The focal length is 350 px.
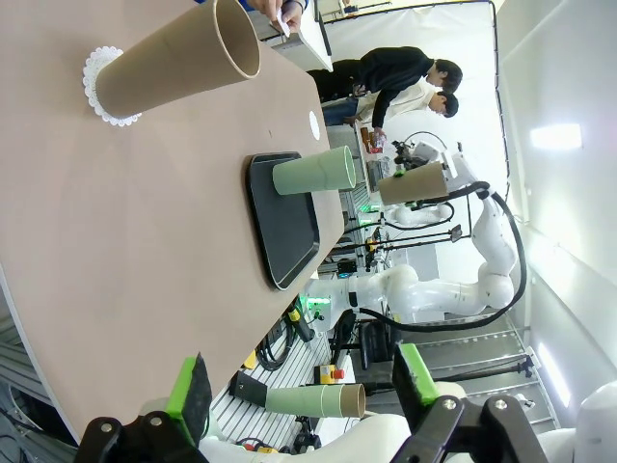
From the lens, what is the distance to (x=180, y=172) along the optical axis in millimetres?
423

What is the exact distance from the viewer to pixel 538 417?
2996mm

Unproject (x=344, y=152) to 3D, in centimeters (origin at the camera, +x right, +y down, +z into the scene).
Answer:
(6.9, -15.8, 64.5)

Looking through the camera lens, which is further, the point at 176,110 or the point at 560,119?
the point at 560,119

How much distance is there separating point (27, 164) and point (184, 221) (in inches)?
8.81

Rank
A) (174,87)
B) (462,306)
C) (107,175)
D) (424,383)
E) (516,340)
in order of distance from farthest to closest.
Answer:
(516,340) → (462,306) → (107,175) → (174,87) → (424,383)

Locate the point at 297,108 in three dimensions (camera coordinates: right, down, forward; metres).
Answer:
(-0.031, -0.362, 0.944)

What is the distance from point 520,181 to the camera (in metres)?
3.736

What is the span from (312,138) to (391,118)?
193.7 cm

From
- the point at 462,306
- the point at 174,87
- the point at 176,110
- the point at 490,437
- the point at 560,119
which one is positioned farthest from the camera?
the point at 560,119

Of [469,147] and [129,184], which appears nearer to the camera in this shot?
[129,184]

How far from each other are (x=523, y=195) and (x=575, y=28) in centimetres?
224.9

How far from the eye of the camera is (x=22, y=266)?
0.205 metres

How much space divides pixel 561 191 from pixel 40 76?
382.9 cm

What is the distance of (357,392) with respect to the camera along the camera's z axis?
2.596 ft

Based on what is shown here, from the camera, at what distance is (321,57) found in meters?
1.458

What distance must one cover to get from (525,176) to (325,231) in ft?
12.007

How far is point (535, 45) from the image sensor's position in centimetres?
261.1

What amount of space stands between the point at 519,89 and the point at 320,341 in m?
3.678

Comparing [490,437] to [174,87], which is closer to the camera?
[490,437]

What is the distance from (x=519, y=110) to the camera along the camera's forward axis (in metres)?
3.355

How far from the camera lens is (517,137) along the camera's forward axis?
357.2cm

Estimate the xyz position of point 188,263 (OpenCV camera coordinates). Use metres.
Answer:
(-0.149, 0.034, 0.417)
